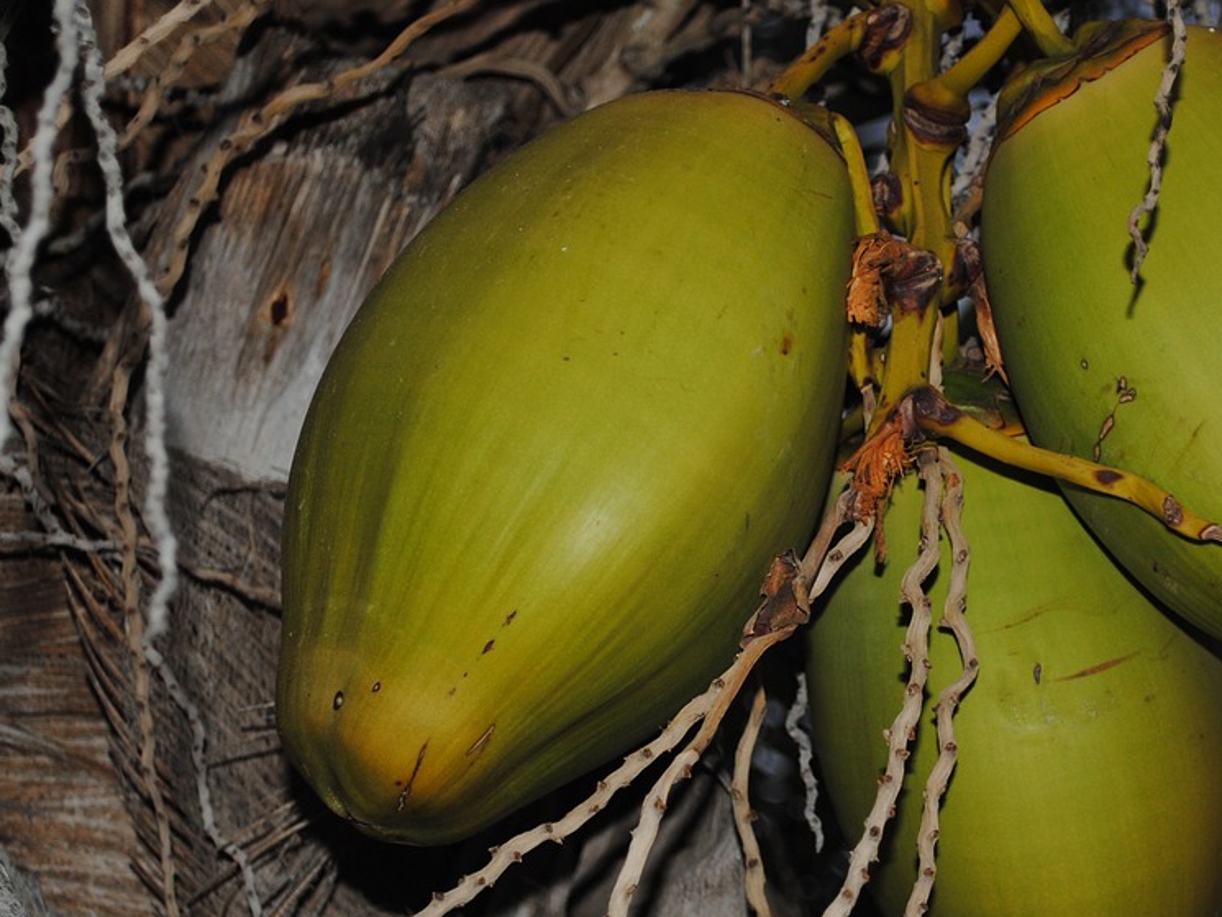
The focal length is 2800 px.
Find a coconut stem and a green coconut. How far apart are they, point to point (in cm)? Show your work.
Coconut stem: pixel (1052, 465), depth: about 83.4 cm
Green coconut: pixel (560, 458), depth: about 77.5 cm
Offset across the image: about 14.2 cm
Depth offset = 83.4 - 77.5 = 5.9 cm
Straight-line distance = sqrt(offset across the image^2 + depth offset^2) = sqrt(14.2^2 + 5.9^2) = 15.4 cm
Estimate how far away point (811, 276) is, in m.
0.849
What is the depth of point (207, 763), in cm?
96.0
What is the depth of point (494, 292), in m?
0.804
